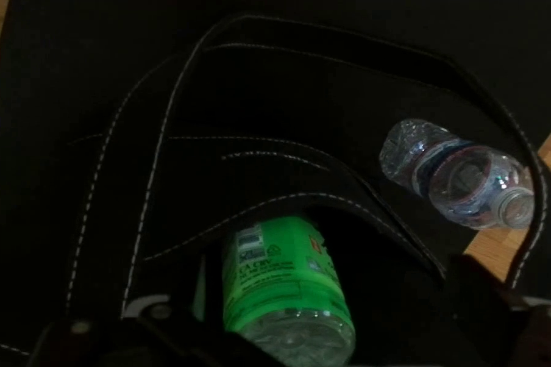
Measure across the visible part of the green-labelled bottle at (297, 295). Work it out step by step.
Physical span ≈ 6.5 cm
Endpoints: (222, 319), (339, 282)
Span in pixels = √((339 − 222)² + (319 − 282)²) = 123 px
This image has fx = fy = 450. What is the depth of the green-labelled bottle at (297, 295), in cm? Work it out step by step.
Depth = focal length × physical span ÷ span in pixels = 450 × 6.5 ÷ 123 = 23.8 cm
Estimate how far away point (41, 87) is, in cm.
43.1
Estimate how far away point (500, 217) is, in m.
0.314
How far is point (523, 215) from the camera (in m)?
0.311
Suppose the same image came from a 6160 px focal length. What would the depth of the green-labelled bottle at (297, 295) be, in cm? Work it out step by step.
Depth = focal length × physical span ÷ span in pixels = 6160 × 6.5 ÷ 123 = 325.5 cm
